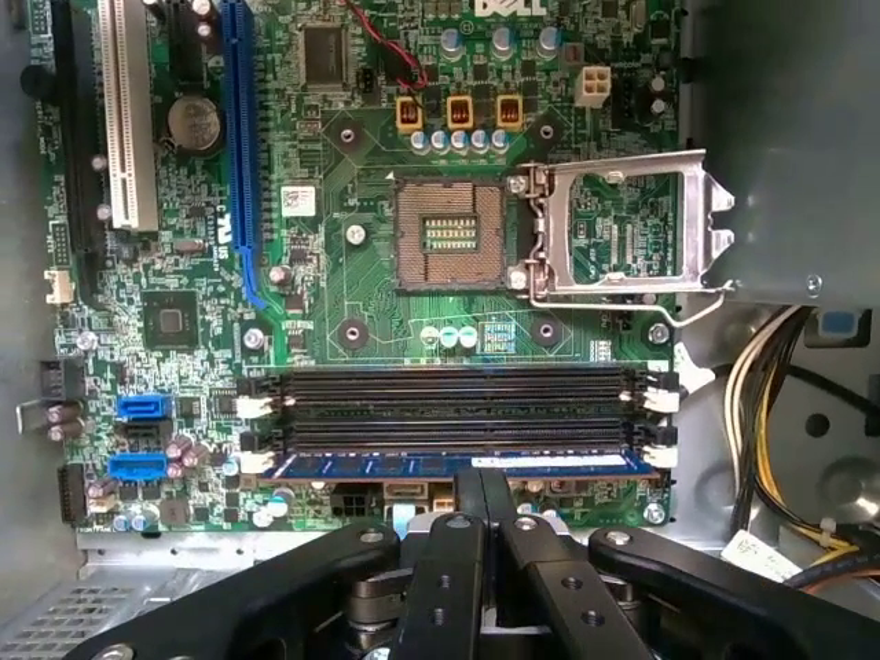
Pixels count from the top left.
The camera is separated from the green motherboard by 208 millimeters.
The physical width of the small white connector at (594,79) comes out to 12 millimeters.
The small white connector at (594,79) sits 191 millimeters from the camera.
